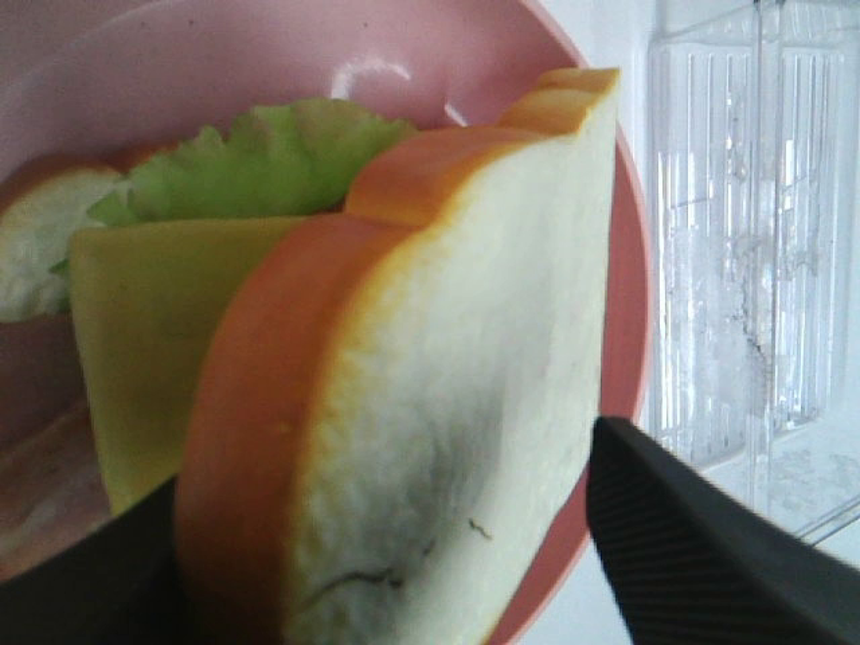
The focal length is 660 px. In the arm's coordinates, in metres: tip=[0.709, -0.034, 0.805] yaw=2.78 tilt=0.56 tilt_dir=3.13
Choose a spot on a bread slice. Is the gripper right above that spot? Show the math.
Bread slice: at (395, 409)
Spot straight below the gripper: (299, 375)
Offset right in the image ≈ -0.026 m (as if seen from straight overhead; perspective puts the point's pixel right of the landing spot)
Offset up in the image ≈ 0.027 m (as if seen from straight overhead; perspective puts the point's pixel below the landing spot)
Image right, in the arm's axes = (cos(yaw), sin(yaw)) = (cos(2.78), sin(2.78)) = (-0.935, 0.354)
Image up, in the arm's axes = (-sin(yaw), cos(yaw)) = (-0.354, -0.935)
Move = offset right · image right + offset up · image up = -0.026 · (-0.935, 0.354) + 0.027 · (-0.354, -0.935) = (0.015, -0.034) m
New position = tip + move = (0.709, -0.034) + (0.015, -0.034) = (0.724, -0.068) m
Length of the move = √(0.015² + (-0.034)²) = 0.037 m
Lined up (within 0.02 m)? 0.037 ≥ 0.02, so no
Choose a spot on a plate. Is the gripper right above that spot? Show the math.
Plate: at (148, 73)
Spot straight below the gripper: (299, 375)
Offset right in the image ≈ -0.032 m
Offset up in the image ≈ 0.073 m
Image right, in the arm's axes = (cos(yaw), sin(yaw)) = (cos(2.78), sin(2.78)) = (-0.935, 0.354)
Image up, in the arm's axes = (-sin(yaw), cos(yaw)) = (-0.354, -0.935)
Move = offset right · image right + offset up · image up = -0.032 · (-0.935, 0.354) + 0.073 · (-0.354, -0.935) = (0.004, -0.080) m
New position = tip + move = (0.709, -0.034) + (0.004, -0.080) = (0.713, -0.114) m
Length of the move = √(0.004² + (-0.080)²) = 0.080 m
Lined up (within 0.02 m)? 0.080 ≥ 0.02, so no
